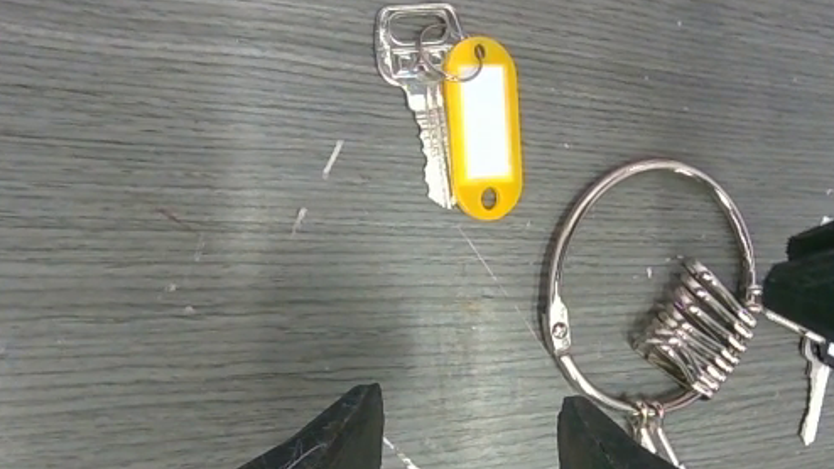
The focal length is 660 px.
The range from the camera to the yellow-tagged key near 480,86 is 0.178 metres.
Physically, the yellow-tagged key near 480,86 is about 0.048 metres in length.
